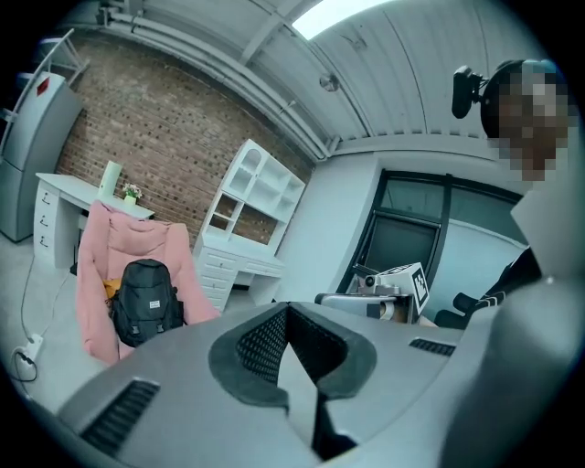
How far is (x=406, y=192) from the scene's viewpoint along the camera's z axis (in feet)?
5.155

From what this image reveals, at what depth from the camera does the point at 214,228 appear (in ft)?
4.955

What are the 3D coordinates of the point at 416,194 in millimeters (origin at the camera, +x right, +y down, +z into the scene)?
(1730, -545, 1466)

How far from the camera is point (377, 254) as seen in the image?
1.603 m

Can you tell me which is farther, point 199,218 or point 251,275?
point 251,275

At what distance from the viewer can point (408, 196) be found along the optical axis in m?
1.548

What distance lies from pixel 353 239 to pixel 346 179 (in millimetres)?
868

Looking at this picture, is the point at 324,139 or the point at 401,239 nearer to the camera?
the point at 401,239

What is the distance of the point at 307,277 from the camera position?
1.644m

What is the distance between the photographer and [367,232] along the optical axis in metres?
1.637

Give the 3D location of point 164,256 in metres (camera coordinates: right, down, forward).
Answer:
(-0.804, 0.144, 0.685)

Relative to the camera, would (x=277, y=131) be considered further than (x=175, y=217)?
Yes

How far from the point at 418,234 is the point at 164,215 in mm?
2958

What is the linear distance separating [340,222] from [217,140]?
1.805m

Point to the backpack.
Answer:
(144, 299)

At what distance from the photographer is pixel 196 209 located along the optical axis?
143.0 centimetres

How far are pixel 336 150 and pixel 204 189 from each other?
6.509 ft

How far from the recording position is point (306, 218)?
1.991 meters
